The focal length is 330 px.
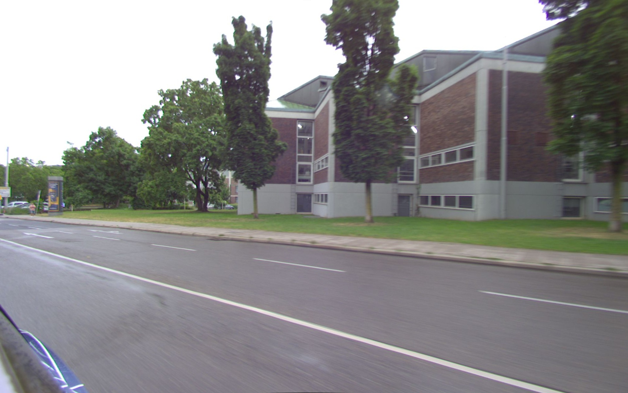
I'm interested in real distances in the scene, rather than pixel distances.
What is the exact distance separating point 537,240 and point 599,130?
4377 millimetres

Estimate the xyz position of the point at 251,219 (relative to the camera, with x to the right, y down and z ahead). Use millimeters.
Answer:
(-4875, 1939, 27397)

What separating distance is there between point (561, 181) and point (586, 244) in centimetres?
1084

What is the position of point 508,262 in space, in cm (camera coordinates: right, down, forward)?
(512, 167, 838)

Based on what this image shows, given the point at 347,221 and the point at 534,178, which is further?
the point at 347,221

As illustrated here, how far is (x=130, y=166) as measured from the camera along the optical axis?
53.1 metres

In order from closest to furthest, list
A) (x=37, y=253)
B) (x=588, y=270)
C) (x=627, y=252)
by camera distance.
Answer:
1. (x=588, y=270)
2. (x=627, y=252)
3. (x=37, y=253)

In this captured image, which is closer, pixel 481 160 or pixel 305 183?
pixel 481 160

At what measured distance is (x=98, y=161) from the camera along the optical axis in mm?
52887

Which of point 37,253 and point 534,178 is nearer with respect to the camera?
point 37,253

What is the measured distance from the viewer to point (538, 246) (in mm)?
10263

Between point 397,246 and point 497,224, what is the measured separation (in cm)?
827

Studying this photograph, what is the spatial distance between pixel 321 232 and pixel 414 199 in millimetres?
12378

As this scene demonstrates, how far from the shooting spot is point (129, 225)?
2460 centimetres

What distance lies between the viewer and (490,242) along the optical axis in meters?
11.1

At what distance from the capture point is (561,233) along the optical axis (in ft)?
41.4

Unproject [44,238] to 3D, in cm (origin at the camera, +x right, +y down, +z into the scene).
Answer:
(-1276, 204, 1576)

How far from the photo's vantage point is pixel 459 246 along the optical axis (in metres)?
10.8

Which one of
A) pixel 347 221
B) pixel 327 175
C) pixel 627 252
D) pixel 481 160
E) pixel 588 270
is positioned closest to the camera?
pixel 588 270

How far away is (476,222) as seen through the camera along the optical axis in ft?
59.4

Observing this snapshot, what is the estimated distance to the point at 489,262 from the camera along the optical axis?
859 cm

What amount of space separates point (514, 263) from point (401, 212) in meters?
17.3

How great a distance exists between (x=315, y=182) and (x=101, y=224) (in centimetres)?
1849
